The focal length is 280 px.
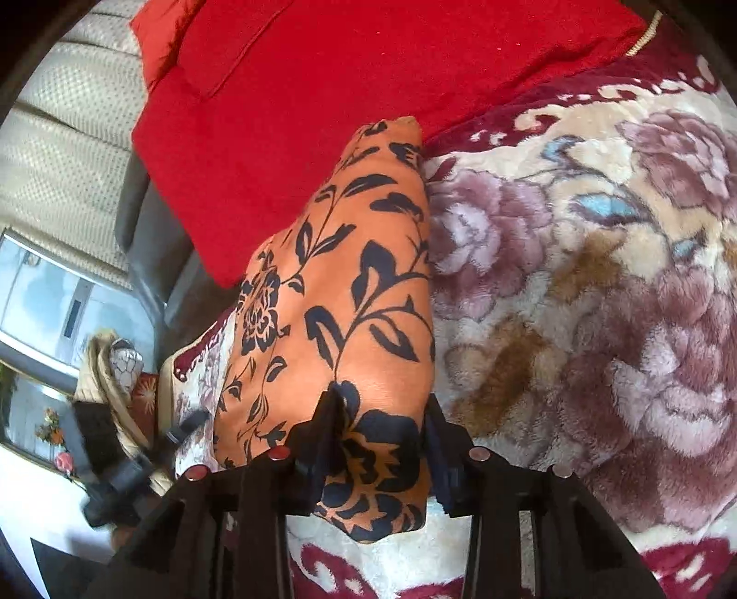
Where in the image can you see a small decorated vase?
[125,365]

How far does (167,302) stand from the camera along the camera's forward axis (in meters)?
0.830

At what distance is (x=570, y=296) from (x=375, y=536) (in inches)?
5.94

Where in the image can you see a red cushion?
(322,92)

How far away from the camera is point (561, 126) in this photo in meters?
0.160

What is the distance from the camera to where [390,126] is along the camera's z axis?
179mm

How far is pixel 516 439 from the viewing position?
123mm

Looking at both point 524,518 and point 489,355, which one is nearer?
point 524,518

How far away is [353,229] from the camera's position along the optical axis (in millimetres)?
137

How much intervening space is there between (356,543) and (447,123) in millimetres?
409

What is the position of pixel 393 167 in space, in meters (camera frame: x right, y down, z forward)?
(0.012, -0.093, 0.154)

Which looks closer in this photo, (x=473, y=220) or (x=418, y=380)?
(x=418, y=380)

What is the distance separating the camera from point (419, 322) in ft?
0.375

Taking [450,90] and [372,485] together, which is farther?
[450,90]

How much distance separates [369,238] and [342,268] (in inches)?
0.74

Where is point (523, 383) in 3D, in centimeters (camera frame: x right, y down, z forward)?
(7.9, 3.2, 13.2)

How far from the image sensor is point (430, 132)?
275 mm

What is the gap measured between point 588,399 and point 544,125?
230mm

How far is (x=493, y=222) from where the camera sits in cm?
17.9

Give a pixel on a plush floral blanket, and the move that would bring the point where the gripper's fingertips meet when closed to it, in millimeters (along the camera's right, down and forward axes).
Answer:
(576, 322), offset (106, -36, -7)
